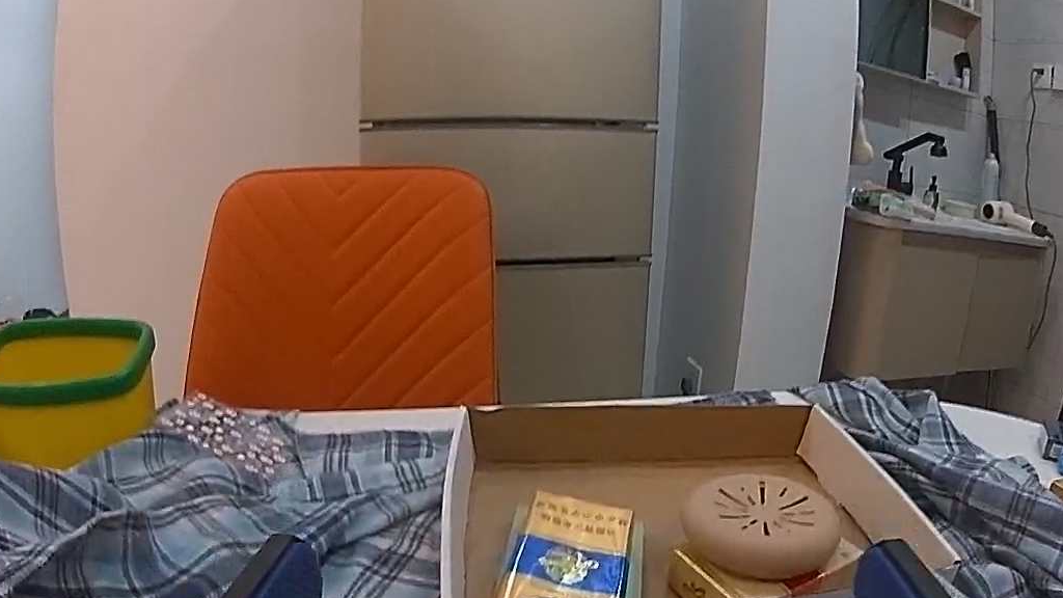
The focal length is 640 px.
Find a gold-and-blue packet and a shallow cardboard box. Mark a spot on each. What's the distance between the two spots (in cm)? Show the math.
Gold-and-blue packet: at (571, 551), depth ~ 28.3 cm
Shallow cardboard box: at (639, 458), depth ~ 41.4 cm
Offset across the image ~ 4.8 cm
Depth offset = 41.4 - 28.3 = 13.1 cm
Total distance = sqrt(offset across the image**2 + depth offset**2) = sqrt(4.8**2 + 13.1**2) = 14.0 cm
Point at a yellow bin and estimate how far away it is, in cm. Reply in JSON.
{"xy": [57, 391], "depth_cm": 27.7}
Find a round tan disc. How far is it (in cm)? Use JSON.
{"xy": [772, 527], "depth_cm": 28.9}
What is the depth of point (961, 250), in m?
1.404
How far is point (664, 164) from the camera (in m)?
1.639
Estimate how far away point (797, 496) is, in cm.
31.4
